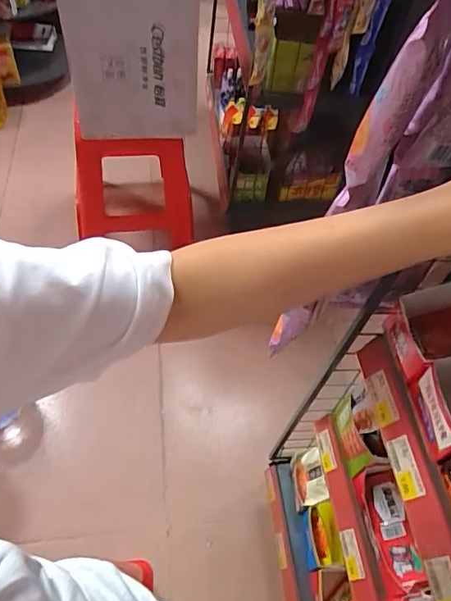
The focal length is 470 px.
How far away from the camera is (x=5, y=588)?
0.439 m

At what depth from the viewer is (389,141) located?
330 millimetres

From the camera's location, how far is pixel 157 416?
1162 mm

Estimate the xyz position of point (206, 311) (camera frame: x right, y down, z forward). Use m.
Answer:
(-0.014, 0.008, 0.347)

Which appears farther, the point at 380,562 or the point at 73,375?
the point at 380,562

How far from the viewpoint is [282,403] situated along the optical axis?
1.136m

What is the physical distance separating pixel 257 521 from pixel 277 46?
1030 mm

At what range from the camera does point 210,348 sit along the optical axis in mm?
1169

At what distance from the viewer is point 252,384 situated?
3.792ft

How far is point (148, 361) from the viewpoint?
118.1cm

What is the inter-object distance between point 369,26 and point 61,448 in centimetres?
113.4

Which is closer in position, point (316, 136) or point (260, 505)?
point (260, 505)

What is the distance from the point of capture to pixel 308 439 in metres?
0.907

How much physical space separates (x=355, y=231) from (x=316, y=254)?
1.09 inches

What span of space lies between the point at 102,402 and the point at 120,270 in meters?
0.908

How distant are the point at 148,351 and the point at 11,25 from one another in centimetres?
132.7

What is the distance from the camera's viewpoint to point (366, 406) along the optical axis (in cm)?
64.4

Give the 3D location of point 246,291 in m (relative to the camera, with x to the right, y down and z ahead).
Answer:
(0.014, -0.007, 0.331)

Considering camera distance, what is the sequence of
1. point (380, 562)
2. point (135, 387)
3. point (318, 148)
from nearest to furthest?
point (380, 562) < point (135, 387) < point (318, 148)

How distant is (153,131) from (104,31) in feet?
0.757

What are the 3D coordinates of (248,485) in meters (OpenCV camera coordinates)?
(0.052, 0.417, 1.091)

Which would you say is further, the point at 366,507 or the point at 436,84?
the point at 366,507

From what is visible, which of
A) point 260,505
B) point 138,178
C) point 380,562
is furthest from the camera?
point 138,178
